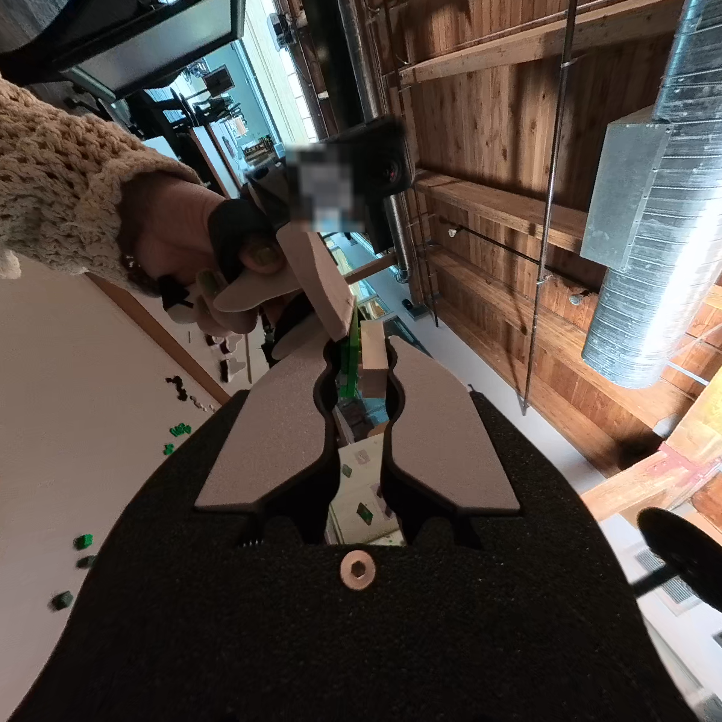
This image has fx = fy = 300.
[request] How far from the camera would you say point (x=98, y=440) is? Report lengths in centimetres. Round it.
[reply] 38
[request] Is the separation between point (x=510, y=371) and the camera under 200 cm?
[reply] No.
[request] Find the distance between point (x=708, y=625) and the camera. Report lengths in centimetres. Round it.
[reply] 252
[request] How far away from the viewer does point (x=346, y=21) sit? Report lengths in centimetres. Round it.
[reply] 351
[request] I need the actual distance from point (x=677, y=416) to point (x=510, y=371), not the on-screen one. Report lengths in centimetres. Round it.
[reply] 228
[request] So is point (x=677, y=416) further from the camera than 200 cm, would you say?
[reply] Yes.
